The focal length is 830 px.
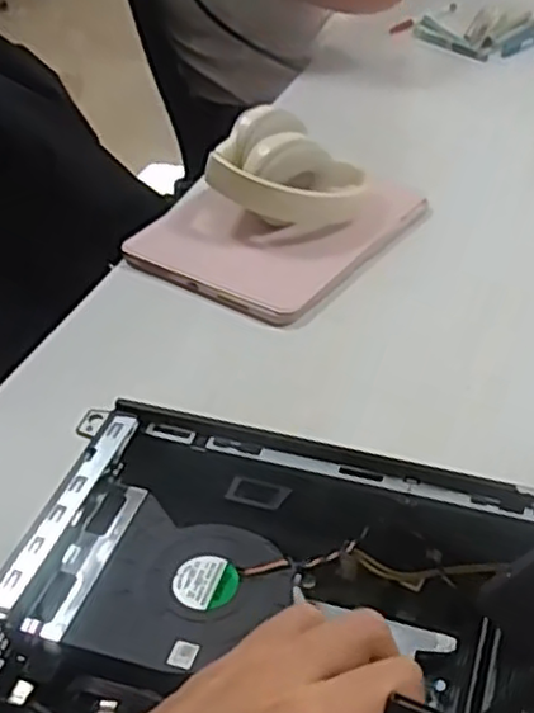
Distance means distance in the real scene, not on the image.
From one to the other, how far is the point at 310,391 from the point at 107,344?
6.75 inches

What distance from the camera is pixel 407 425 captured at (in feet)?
2.031

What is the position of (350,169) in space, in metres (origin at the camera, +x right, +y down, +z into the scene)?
(0.082, -0.172, 0.830)

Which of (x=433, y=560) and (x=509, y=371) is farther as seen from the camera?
(x=509, y=371)

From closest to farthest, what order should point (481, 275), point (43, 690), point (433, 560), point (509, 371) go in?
1. point (43, 690)
2. point (433, 560)
3. point (509, 371)
4. point (481, 275)

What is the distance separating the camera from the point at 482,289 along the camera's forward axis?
74.5 centimetres

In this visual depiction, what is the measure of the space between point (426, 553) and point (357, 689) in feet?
0.745

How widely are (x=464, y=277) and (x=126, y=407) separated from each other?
15.61 inches

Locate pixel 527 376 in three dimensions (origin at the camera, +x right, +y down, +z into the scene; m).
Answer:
(0.207, 0.018, 0.650)

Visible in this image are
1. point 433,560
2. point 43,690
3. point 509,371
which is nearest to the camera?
point 43,690

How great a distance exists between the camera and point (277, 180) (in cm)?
78.3

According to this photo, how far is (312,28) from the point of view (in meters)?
1.177

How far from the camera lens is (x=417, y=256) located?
0.790 m

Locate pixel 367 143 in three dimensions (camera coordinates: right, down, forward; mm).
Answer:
(109, -219, 928)

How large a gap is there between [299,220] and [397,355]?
204 mm

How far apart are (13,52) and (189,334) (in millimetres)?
412

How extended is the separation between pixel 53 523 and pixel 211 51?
37.42 inches

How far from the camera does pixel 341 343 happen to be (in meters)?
0.695

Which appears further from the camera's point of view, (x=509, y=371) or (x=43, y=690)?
(x=509, y=371)

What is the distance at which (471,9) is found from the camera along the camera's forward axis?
1337 millimetres

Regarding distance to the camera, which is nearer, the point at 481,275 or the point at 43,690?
the point at 43,690

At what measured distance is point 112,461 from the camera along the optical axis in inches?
17.70

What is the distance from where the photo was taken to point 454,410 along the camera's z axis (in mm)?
630
